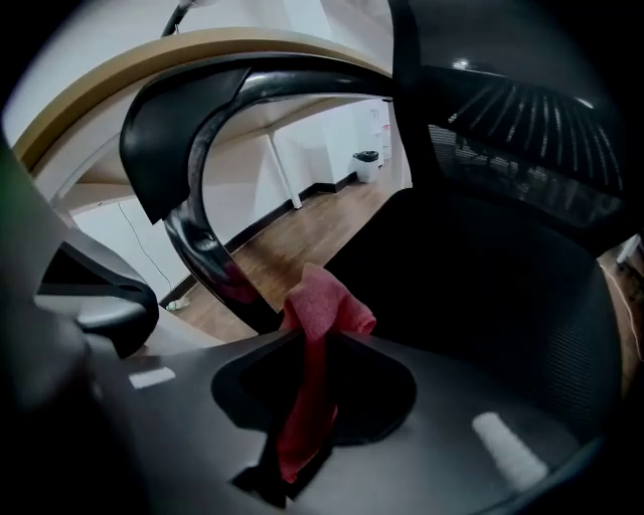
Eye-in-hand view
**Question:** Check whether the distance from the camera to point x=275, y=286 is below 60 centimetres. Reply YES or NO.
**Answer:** NO.

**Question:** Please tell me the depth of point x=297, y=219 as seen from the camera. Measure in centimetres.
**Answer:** 123.7

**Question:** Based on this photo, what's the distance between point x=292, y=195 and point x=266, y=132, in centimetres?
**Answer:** 56.7

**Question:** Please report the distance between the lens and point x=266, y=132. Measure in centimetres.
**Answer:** 92.9

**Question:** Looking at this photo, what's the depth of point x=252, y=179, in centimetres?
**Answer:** 103.7

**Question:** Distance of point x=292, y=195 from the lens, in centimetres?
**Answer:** 131.1

